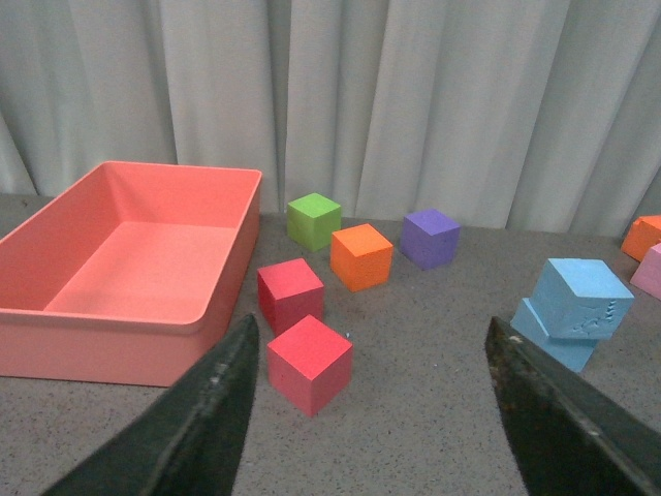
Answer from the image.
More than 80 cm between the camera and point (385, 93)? no
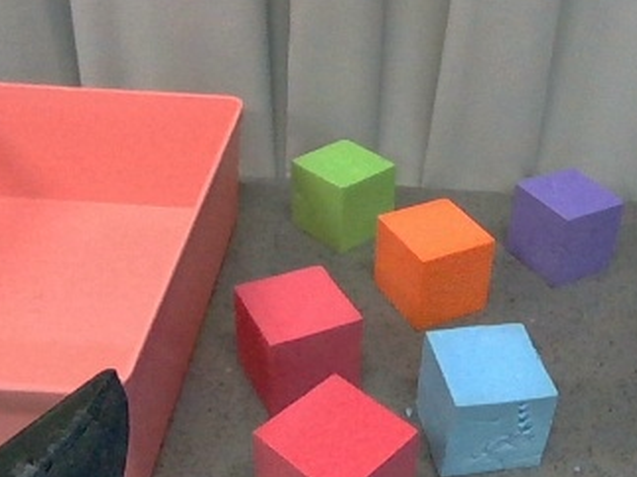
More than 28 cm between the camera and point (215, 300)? yes
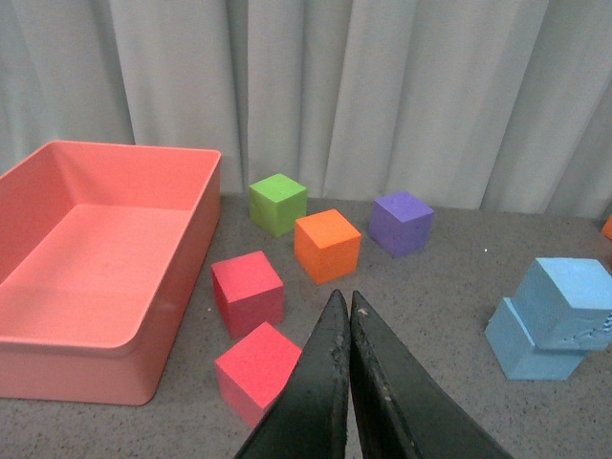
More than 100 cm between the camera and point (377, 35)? no
